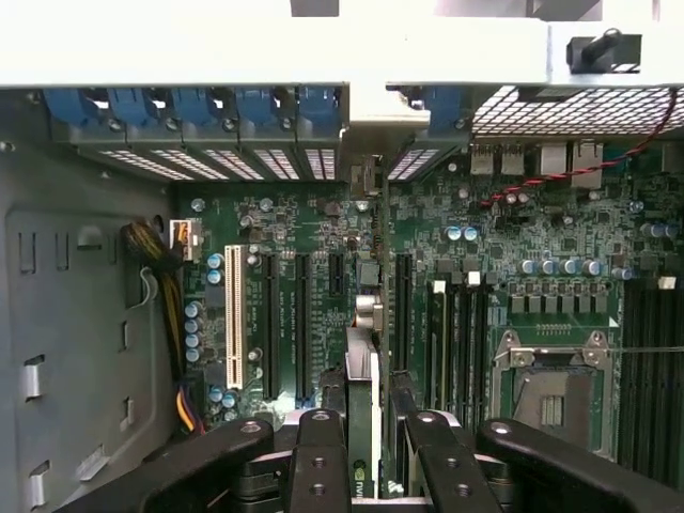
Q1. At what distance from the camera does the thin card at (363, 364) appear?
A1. Approx. 5.5 in.

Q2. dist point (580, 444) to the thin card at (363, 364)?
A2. Approx. 8.2 in.

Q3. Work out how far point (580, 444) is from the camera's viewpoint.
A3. Approx. 10.4 in.

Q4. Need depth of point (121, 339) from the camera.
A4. Approx. 8.0 in.

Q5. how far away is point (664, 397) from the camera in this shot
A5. Approx. 10.4 in.

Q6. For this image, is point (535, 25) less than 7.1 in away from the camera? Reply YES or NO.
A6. YES.

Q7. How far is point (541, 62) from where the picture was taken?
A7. Approx. 4.3 in.

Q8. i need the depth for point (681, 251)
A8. Approx. 10.3 in.

